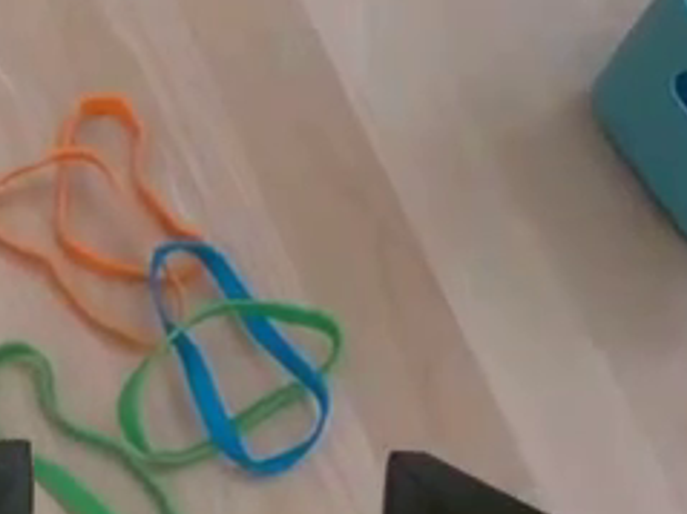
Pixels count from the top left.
does the surface at (214, 248) exceed 25 inches in distance from the camera
A: Yes
B: No
B
Which is nearer in depth, the surface at (556, 403) or the surface at (544, 90)?
A: the surface at (544, 90)
B: the surface at (556, 403)
B
Can you tell me whether the surface at (102, 380) or the surface at (343, 320) is closer to the camera?
A: the surface at (102, 380)
B: the surface at (343, 320)
A
How far is the surface at (214, 248) to the surface at (343, 320)?
A: 2 inches
B: 6 inches
C: 3 inches
A
